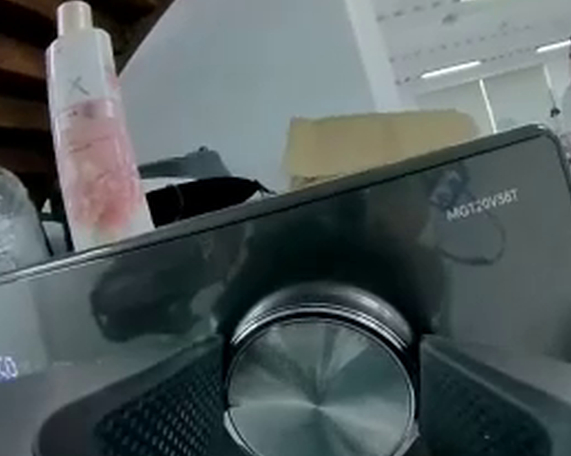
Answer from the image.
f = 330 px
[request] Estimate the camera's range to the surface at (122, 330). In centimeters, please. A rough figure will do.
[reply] 12cm
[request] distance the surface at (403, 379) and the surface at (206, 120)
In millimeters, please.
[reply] 1617mm
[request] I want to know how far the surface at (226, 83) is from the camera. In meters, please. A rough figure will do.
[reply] 1.49m
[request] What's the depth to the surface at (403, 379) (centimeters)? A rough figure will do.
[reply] 9cm
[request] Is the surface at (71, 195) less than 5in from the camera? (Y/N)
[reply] N
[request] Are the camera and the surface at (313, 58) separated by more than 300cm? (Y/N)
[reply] N
